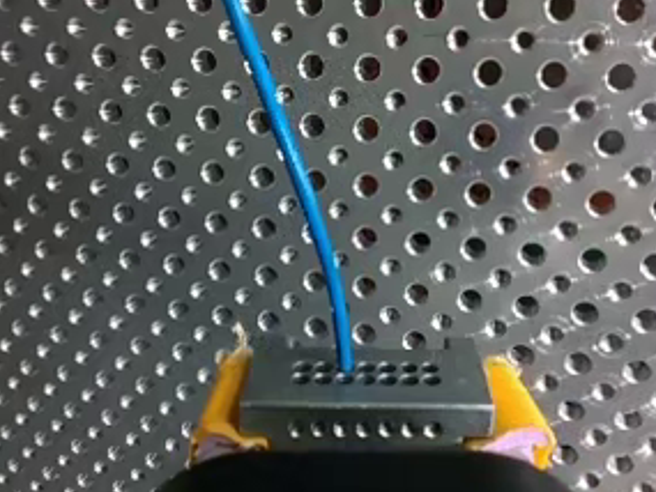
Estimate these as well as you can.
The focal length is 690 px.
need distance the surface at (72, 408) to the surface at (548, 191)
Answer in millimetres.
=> 240 mm
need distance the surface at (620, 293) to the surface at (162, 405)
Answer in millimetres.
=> 201 mm
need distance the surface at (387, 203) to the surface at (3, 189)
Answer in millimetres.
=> 164 mm
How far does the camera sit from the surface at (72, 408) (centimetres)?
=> 33.3 cm
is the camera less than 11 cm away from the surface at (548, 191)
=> no
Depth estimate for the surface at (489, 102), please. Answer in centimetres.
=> 22.8 cm
